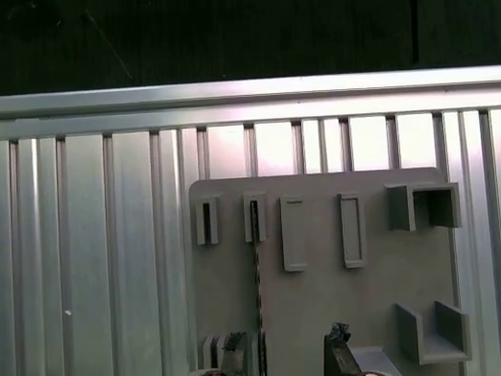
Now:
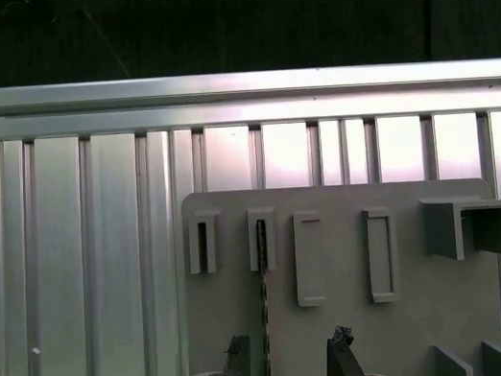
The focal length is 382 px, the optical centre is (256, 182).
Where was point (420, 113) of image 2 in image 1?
[386, 114]
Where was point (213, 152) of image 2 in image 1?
[214, 146]
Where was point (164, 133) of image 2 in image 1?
[174, 131]
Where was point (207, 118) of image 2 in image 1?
[209, 118]
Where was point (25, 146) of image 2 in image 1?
[57, 142]
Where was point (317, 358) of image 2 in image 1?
[300, 314]
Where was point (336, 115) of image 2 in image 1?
[316, 116]
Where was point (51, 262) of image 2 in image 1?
[80, 238]
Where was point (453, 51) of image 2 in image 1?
[439, 51]
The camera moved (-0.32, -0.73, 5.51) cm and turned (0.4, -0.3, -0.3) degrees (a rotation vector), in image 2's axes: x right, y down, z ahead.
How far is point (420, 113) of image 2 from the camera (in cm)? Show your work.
Same point in image 1: (386, 114)
Lens distortion: small
Corrected for the turn = (386, 114) rotated by (-0.4, 0.3, 0.3) degrees = (388, 117)
Parallax in x = 388 - 420 = -32 px
Pixels from centre = 388 - 256 = 132 px
Depth = (focal length × move right - pixels from centre × move ahead) / parallax = (382 × (-0.32) - 132 × 5.51) / (-32) = (-122.24 - 727.32) / (-32) = -849.56 / (-32) = 26.5 cm
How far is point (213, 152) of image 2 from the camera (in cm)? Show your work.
Same point in image 1: (214, 146)
Lens distortion: small
Corrected for the turn = (214, 146) rotated by (-0.4, 0.3, 0.3) degrees = (216, 148)
Parallax in y = 148 - 152 = -4 px, too small to triangulate
Estimated depth ≈ 26.2 cm
